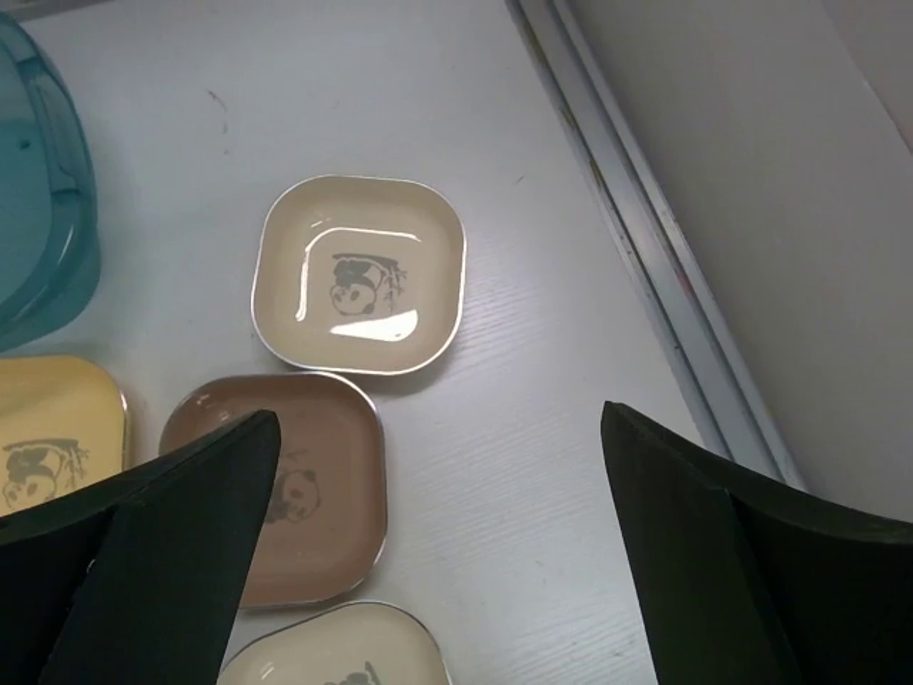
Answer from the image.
Measured left/right from the fingertips, the brown plate @ (324, 528) sits eighty-five millimetres to the left.
The axial distance from the jaws to the brown plate @ (324, 528) is sixty-eight millimetres.
Only counting the approach direction, the cream plate @ (363, 256) is forward of the fingertip plane by two hundred forty-five millimetres.
